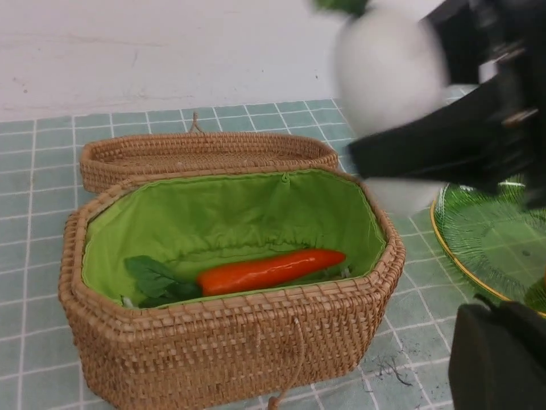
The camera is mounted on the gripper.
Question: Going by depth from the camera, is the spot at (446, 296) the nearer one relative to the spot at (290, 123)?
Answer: yes

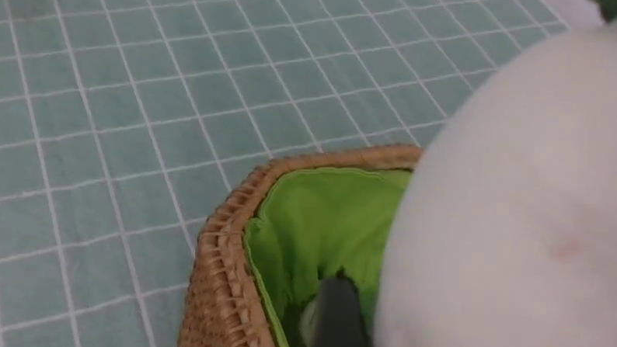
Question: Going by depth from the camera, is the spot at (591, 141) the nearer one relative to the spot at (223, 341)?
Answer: yes

